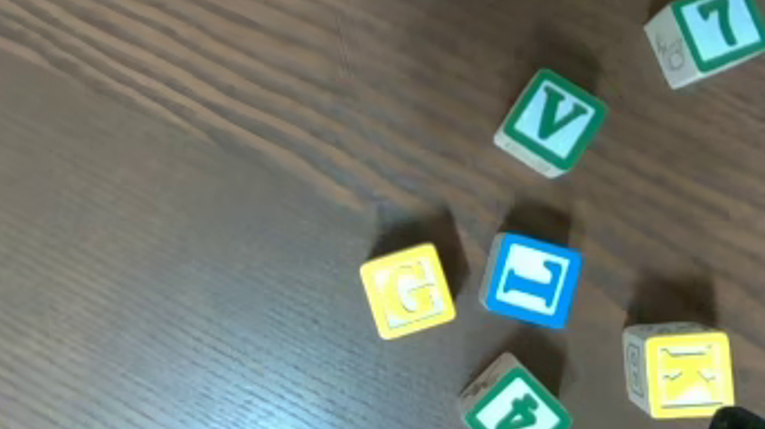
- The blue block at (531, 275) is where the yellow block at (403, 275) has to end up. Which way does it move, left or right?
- right
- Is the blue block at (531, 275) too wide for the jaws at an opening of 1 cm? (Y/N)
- Y
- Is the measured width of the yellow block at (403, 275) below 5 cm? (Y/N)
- Y
